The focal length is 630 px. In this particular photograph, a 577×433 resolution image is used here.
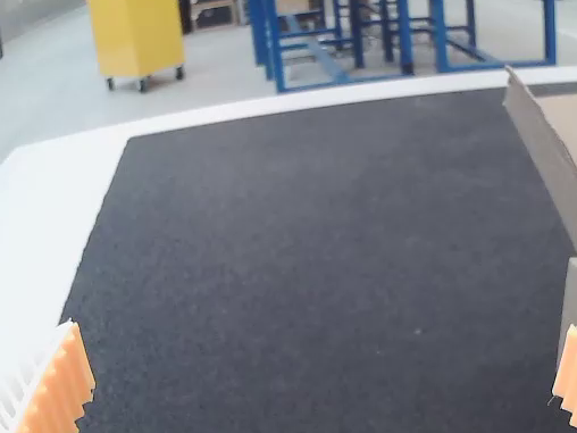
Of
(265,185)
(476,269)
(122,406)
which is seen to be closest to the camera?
(122,406)

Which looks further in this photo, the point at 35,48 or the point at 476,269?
the point at 35,48

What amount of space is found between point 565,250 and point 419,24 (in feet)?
14.898

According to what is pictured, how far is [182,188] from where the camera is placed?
0.737m

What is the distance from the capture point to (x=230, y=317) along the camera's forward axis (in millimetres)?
481

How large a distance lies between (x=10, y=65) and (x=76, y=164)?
7269 mm

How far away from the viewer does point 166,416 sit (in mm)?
384

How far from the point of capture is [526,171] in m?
0.669

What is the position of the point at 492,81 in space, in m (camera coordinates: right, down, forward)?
(0.351, -0.238, 1.021)

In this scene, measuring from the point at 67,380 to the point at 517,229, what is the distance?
508mm

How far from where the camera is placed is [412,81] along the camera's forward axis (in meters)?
1.062

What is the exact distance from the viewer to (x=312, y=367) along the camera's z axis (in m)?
0.415

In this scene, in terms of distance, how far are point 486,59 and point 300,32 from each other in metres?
1.709

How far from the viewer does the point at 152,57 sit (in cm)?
445.1

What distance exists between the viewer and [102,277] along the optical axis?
1.849 ft

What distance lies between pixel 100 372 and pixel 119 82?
4.812 m

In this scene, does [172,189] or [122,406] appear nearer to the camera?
[122,406]

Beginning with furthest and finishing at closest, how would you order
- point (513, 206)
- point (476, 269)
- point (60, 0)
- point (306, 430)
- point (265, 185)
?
point (60, 0) → point (265, 185) → point (513, 206) → point (476, 269) → point (306, 430)

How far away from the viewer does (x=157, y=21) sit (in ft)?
14.402

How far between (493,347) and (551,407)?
0.237ft

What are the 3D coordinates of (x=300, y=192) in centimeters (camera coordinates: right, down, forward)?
(1.3, -2.6, 67.9)

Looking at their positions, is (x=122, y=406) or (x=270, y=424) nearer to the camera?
(x=270, y=424)

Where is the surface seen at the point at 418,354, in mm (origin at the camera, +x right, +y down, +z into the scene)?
(88, 93, 412)
